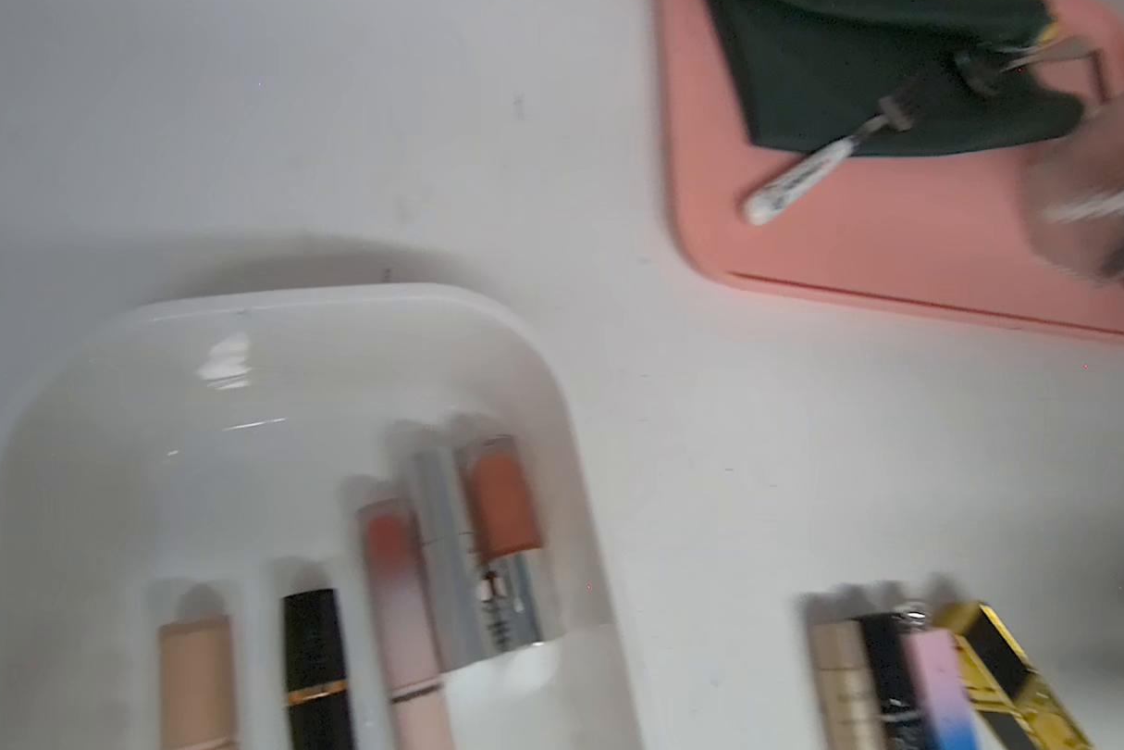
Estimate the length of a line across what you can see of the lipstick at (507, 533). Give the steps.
Real size ≈ 7.4 cm
Edges: (491, 439), (528, 646)
Size in pixels = √((528 − 491)² + (646 − 439)²) = 210 px
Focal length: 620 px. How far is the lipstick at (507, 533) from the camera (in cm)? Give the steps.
Distance from the camera = focal length × real size / size in pixels = 620 × 7.4 / 210 = 21.8 cm
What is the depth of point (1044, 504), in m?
0.331
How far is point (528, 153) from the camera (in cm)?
30.9
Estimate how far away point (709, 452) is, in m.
0.288
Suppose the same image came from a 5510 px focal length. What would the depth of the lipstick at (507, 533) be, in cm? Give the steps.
Distance from the camera = focal length × real size / size in pixels = 5510 × 7.4 / 210 = 194.2 cm
